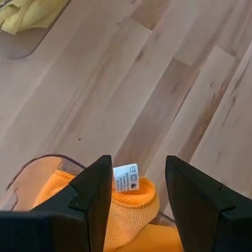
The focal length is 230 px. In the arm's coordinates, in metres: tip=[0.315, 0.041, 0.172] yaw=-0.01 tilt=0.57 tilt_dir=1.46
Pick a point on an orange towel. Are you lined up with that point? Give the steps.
Orange towel: pixel (133, 205)
Where the gripper would land: (127, 172)
Gap right in the picture ≈ 0.004 m
Gap up in the picture ≈ -0.026 m
Picture right, in the arm's axes = (cos(yaw), sin(yaw)) = (cos(-0.01), sin(-0.01)) = (1.000, -0.010)
Picture up, in the arm's axes = (-sin(yaw), cos(yaw)) = (0.010, 1.000)
Move = gap right × picture right + gap up × picture up = 0.004 × (1.000, -0.010) + (-0.026) × (0.010, 1.000) = (0.004, -0.026) m
Goal = tip + move = (0.315, 0.041) + (0.004, -0.026) = (0.319, 0.015) m
Distance to move = √(0.004² + (-0.026)²) = 0.026 m
Lined up (within 0.02 m)? 0.026 ≥ 0.02, so no
